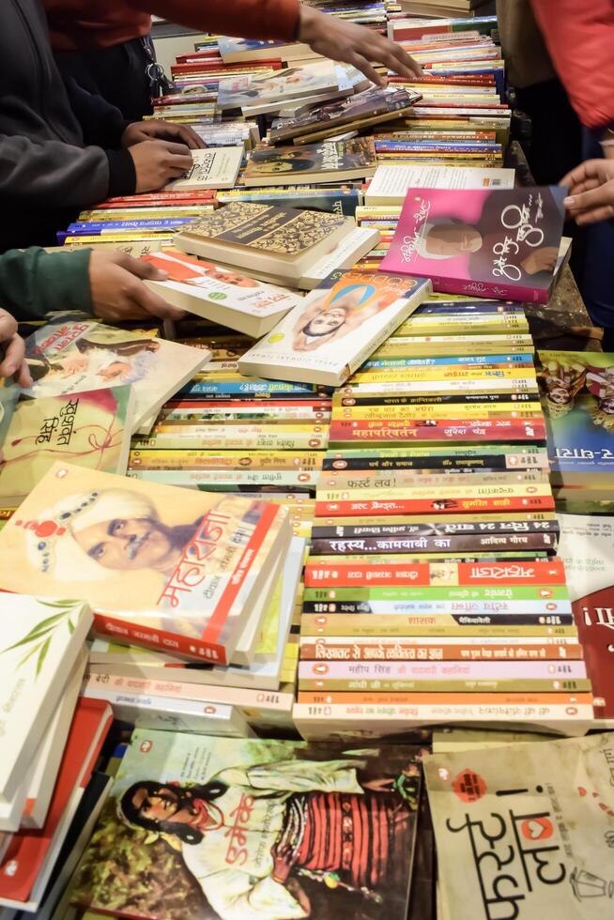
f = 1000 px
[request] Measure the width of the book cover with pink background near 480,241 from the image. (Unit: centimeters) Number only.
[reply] 12.7
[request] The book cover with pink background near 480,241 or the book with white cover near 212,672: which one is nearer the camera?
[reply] book with white cover
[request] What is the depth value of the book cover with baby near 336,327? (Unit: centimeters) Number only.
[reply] 111.6
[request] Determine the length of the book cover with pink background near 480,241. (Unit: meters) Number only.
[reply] 0.196
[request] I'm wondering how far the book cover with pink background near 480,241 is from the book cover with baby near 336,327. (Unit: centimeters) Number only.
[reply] 22.3
